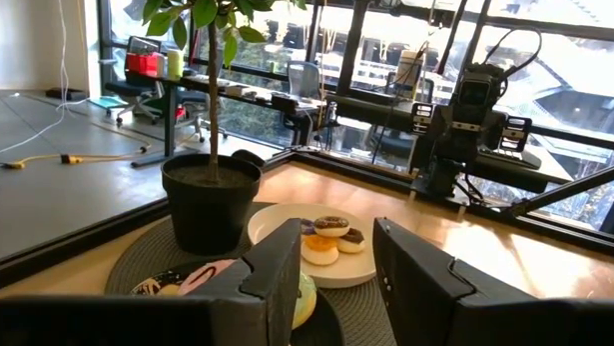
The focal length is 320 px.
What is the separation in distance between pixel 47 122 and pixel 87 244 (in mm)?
4932

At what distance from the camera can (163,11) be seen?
0.33 meters

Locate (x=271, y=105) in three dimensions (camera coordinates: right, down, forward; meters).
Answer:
(-0.273, -0.512, 2.469)

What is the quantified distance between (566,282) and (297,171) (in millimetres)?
553

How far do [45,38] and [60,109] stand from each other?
1.01 metres

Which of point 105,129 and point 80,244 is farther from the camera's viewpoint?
point 105,129

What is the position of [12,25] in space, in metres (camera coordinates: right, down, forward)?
(-3.902, -1.950, 4.304)

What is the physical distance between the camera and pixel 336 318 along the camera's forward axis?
0.30 metres

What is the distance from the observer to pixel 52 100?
16.749 feet

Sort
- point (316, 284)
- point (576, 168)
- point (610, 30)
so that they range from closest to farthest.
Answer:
point (316, 284)
point (610, 30)
point (576, 168)

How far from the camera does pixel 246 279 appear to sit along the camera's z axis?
6.5 cm

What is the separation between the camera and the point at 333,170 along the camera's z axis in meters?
0.85

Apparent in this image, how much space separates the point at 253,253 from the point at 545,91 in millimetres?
3378

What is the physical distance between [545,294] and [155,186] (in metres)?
3.05

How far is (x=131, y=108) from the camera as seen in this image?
17.104 feet

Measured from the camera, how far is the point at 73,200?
8.053 ft

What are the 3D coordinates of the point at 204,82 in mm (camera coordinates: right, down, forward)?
(-860, -756, 2711)

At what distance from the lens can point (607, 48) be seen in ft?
8.10

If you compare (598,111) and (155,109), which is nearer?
(598,111)

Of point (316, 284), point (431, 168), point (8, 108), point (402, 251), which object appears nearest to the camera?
point (402, 251)

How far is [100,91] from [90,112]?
1.608 ft

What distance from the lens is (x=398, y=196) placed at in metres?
0.76

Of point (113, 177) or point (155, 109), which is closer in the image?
point (113, 177)
